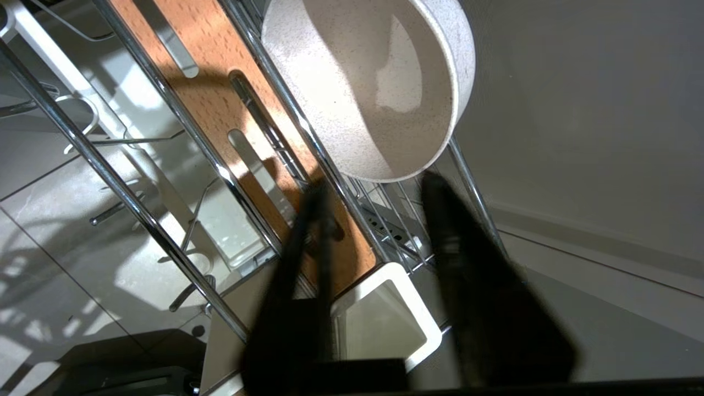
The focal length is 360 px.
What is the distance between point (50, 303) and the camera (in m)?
0.656

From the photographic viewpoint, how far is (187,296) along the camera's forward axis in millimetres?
721

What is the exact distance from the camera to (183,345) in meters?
0.722

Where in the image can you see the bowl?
[373, 83]

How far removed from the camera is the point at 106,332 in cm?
68.5

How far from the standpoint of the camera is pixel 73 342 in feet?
2.206

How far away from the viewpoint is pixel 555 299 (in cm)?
44.1
